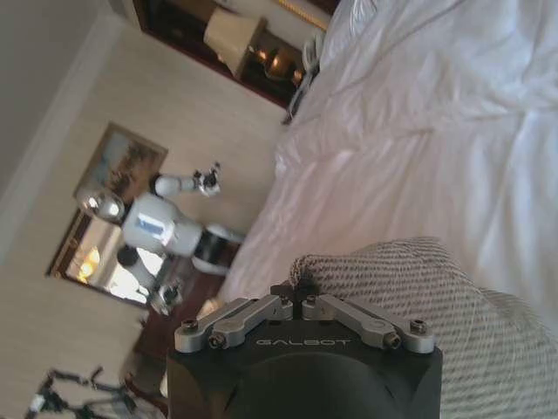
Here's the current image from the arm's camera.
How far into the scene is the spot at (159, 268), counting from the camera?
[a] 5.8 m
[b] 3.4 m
[b] 3.4 m
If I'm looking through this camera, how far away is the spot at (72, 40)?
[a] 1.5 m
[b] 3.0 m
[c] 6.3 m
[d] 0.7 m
[b] 3.0 m
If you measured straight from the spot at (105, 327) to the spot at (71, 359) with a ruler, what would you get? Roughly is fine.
0.4 m.
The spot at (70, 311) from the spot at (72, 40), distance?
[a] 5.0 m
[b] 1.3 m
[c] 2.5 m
[c] 2.5 m
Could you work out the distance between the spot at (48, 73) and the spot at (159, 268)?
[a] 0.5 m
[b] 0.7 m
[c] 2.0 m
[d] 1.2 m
[c] 2.0 m
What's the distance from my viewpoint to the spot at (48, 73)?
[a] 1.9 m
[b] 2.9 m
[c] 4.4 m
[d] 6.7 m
[b] 2.9 m
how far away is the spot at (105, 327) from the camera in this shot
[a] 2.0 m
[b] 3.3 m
[b] 3.3 m
